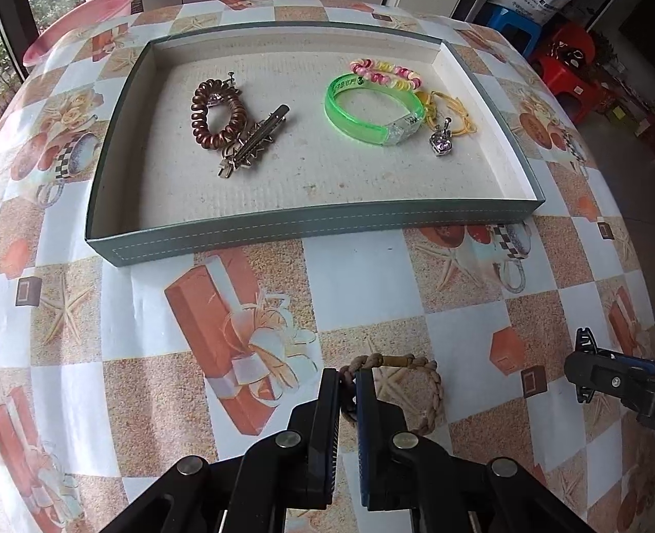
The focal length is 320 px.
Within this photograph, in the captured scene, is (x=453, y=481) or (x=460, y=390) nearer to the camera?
(x=453, y=481)

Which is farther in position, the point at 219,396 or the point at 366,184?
the point at 366,184

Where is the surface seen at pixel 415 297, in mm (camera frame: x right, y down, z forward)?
(52, 18, 181)

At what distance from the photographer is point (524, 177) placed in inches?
7.89

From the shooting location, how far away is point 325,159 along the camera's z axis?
0.204m

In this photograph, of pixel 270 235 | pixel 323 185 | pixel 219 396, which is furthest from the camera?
pixel 323 185

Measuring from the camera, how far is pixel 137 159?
0.188m

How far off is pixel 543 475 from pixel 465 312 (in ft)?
0.450

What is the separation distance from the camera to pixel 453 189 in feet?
0.701

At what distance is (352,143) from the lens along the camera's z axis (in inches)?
8.35

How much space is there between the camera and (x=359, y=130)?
0.204 m

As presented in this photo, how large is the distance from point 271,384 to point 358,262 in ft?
0.275

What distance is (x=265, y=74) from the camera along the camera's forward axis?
0.765 ft

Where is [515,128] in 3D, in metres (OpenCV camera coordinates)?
(0.194, -0.152, 0.270)

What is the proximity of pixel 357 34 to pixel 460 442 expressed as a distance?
0.345 meters

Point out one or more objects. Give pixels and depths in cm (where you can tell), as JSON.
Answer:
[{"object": "yellow cord", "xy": [455, 107]}, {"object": "pink-and-yellow coil tie", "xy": [387, 72]}, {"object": "round table", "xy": [361, 285], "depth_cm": 17.9}, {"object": "braided tan bracelet", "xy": [428, 387]}, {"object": "small silver heart charm", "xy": [441, 143], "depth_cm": 22.0}, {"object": "brown spiral hair tie", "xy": [202, 120]}]

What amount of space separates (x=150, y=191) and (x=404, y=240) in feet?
0.551

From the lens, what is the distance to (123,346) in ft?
0.480
